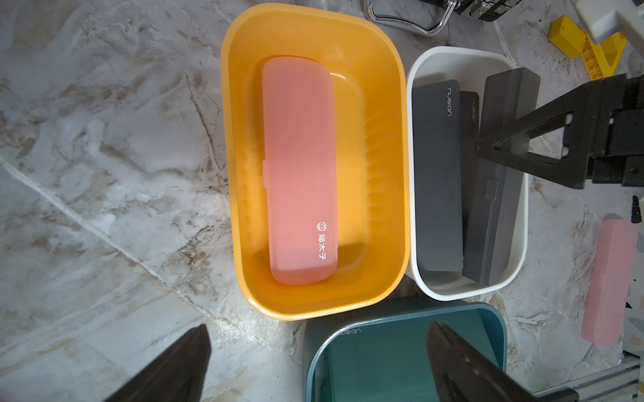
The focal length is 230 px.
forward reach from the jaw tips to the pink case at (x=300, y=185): 15.4 centimetres
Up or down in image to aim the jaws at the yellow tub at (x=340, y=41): Up
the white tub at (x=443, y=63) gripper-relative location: Right 13.4 centimetres, up 11.0 centimetres and forward 21.8 centimetres
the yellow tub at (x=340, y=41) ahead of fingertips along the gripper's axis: 19.7 centimetres
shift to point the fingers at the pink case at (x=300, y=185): Left 1.8 centimetres and up 0.4 centimetres
